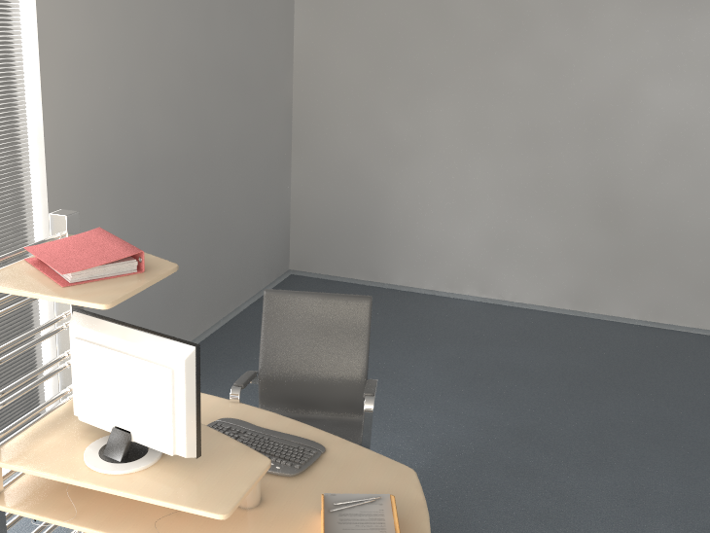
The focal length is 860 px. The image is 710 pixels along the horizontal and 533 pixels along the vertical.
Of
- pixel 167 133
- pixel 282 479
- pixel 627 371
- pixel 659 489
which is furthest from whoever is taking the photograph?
pixel 627 371

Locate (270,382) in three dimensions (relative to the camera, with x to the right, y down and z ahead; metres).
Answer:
(-0.37, 0.51, 3.84)

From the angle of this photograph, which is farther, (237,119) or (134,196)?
(237,119)

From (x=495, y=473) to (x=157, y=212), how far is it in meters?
2.47

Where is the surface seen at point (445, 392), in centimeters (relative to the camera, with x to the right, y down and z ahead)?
(56, 77, 532)

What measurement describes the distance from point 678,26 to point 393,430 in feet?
11.3

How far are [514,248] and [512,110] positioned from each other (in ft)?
3.52

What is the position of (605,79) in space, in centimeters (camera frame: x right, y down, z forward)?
(180, -135, 615)

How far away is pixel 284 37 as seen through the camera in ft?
21.7

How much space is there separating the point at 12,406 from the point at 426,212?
3606mm

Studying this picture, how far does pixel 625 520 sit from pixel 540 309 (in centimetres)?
280

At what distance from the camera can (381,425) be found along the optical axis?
4890mm

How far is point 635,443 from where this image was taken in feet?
15.8

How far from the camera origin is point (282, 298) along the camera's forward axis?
12.6ft

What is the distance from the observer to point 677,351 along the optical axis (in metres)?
6.07

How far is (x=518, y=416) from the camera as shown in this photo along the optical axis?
5052 mm

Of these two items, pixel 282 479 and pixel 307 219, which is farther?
pixel 307 219

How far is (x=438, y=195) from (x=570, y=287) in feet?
4.10

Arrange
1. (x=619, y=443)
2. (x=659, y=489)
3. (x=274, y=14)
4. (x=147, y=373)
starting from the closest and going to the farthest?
(x=147, y=373) → (x=659, y=489) → (x=619, y=443) → (x=274, y=14)

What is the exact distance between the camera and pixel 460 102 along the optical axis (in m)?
6.52

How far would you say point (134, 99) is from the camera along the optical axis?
4785 millimetres

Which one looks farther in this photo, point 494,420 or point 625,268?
point 625,268

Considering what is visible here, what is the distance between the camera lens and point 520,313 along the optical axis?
6.68m
